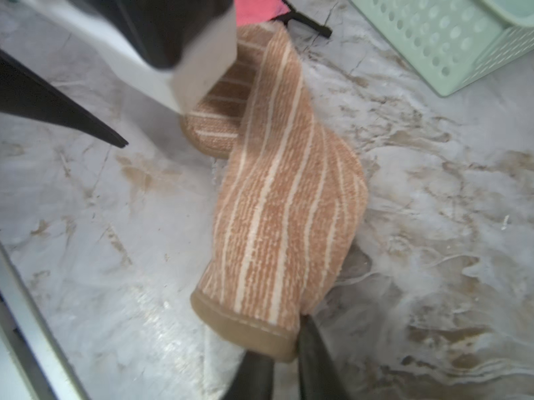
Okay so which is closer to the fingers, the mint green perforated basket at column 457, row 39 or the cloth at column 293, row 195? Answer in a sentence.
The cloth is the nearer one.
